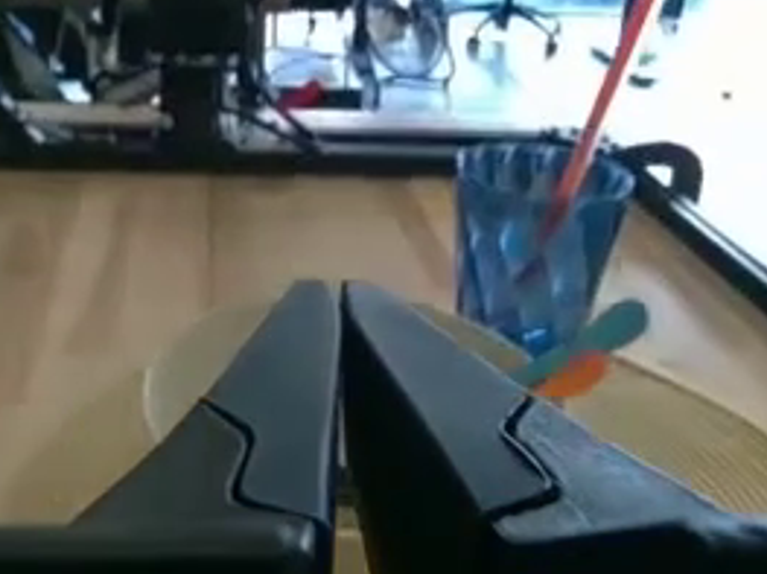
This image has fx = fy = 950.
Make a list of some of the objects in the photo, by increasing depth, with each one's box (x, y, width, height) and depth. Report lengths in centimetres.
teal spoon: [513, 300, 137, 90]; 39.1 cm
orange spoon: [534, 353, 78, 46]; 39.2 cm
blue plastic cup: [455, 143, 178, 212]; 46.3 cm

